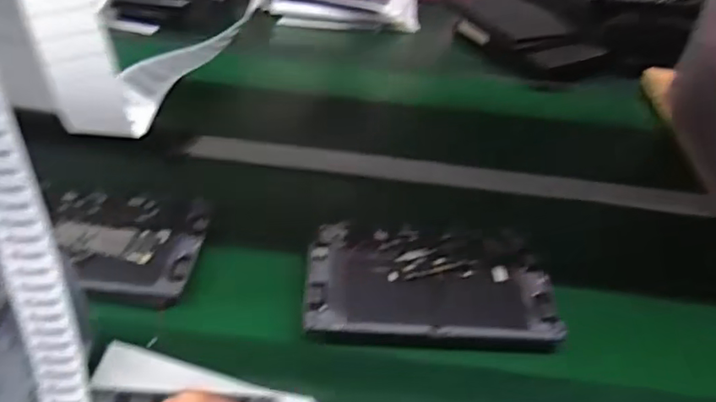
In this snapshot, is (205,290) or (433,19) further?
(433,19)

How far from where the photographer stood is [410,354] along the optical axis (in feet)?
1.77

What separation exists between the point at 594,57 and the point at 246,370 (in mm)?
857

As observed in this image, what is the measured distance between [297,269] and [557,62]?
2.282ft

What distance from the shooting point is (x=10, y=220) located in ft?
1.17

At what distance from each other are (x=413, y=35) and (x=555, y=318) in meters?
0.76

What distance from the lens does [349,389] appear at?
0.52 meters

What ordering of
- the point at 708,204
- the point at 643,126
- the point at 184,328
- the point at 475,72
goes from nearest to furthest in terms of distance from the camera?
the point at 184,328
the point at 708,204
the point at 643,126
the point at 475,72

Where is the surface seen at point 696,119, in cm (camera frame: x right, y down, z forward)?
(50.7, -12.2, 88.4)

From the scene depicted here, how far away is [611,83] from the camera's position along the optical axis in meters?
1.04

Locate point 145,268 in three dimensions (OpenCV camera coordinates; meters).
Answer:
(-0.222, 0.070, 0.616)

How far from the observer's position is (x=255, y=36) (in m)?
1.20

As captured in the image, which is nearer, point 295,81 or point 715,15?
point 715,15

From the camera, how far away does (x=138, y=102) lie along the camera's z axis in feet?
1.27

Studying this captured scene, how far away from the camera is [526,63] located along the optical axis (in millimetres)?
1071

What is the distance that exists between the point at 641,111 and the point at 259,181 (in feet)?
2.06

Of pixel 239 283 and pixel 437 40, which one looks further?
pixel 437 40

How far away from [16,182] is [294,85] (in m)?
0.94

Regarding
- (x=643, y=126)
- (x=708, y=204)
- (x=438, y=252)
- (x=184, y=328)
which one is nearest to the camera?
(x=184, y=328)

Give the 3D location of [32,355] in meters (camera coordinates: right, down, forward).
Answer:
(-0.222, 0.105, 0.403)

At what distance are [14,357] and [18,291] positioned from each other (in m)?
0.05

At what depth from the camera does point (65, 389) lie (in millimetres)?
417

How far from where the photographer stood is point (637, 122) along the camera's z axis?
94.7cm
